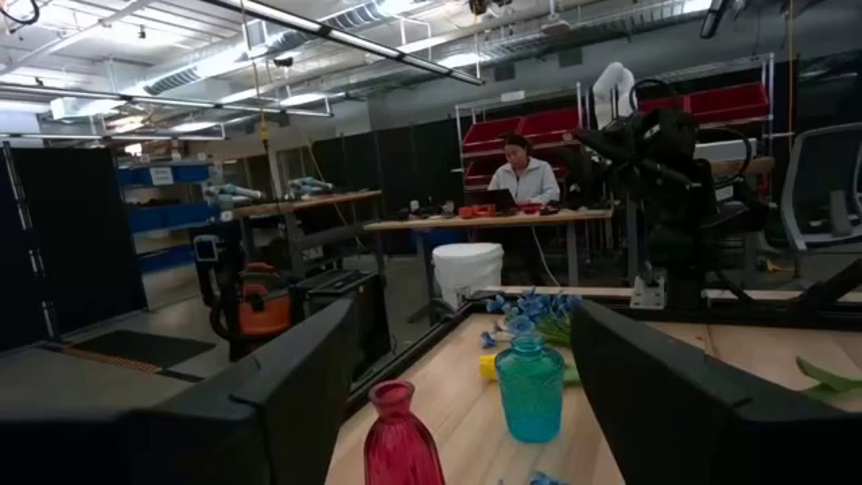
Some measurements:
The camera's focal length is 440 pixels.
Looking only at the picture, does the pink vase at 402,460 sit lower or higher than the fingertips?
lower

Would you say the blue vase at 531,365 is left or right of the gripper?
right

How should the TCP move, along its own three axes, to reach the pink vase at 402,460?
left: 3.6 centimeters, down: 21.8 centimeters and forward: 16.6 centimeters

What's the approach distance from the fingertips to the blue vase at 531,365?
26.4 centimeters

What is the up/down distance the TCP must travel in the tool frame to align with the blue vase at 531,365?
down: 20.0 centimeters

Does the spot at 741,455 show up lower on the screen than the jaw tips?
yes

